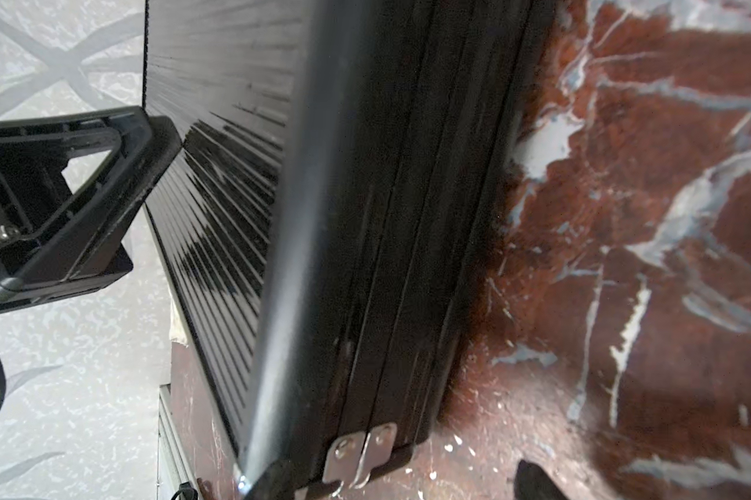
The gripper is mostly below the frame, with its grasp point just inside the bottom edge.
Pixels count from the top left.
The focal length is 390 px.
left/right shift for the black case seen at (344, 32) (cm; count right as positive)	-1.1
the black case seen at (344, 32) distance from lens (cm)	7.5
up/down move to align with the black case seen at (344, 32) (tool frame) (cm; count down as positive)	-9.0
